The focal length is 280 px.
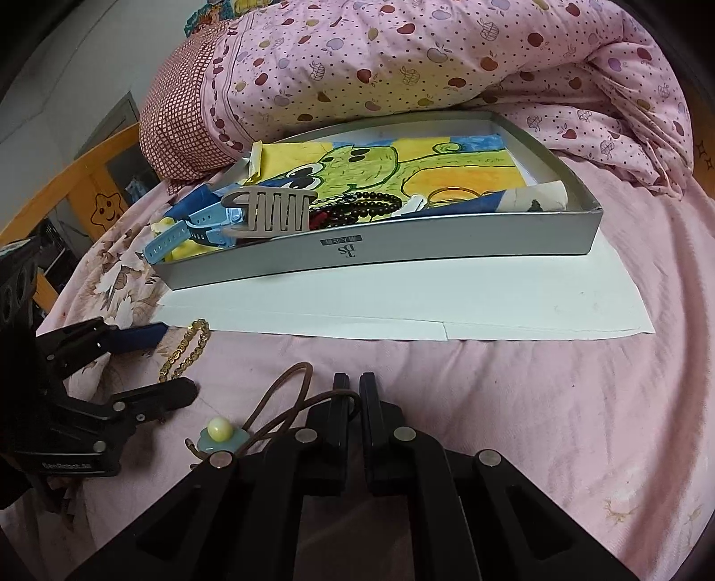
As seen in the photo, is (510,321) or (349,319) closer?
(510,321)

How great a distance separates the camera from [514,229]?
126 millimetres

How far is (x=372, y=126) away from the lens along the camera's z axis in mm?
299

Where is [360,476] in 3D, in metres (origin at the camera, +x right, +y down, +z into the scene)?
(0.003, 0.065, 0.094)

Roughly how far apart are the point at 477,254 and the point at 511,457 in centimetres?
11.2

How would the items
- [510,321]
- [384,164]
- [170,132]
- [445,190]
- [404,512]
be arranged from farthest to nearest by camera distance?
[170,132]
[384,164]
[445,190]
[510,321]
[404,512]

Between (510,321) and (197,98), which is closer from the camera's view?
(510,321)

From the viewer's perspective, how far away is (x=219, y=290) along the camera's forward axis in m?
0.19

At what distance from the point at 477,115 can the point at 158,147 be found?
1.735 ft

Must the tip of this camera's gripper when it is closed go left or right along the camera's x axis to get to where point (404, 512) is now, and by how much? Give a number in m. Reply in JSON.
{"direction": "right", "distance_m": 0.018}

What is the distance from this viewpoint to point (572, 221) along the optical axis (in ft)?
0.37

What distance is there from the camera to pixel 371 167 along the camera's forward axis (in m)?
0.26

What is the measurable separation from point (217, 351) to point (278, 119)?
316 mm

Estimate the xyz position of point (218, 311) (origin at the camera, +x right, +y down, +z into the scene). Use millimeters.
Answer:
(-94, 0, 177)

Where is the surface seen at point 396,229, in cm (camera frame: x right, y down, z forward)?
(2.3, -4.4, 14.1)

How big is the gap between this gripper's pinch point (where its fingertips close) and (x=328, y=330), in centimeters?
3.3

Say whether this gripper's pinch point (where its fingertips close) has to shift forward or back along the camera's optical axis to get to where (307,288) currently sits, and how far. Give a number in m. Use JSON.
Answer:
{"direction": "forward", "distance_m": 0.039}

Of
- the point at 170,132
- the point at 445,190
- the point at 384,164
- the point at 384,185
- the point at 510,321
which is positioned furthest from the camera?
the point at 170,132

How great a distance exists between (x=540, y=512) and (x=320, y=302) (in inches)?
5.69

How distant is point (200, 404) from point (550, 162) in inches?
12.10

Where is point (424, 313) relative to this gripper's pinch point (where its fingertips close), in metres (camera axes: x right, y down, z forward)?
(0.035, -0.036, 0.007)

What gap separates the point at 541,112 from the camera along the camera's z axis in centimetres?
20.9

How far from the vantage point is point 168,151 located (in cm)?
35.4

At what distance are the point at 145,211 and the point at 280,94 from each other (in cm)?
37.2

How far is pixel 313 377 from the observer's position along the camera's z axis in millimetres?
128

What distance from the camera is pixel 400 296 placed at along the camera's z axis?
0.482 ft

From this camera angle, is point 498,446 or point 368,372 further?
point 368,372
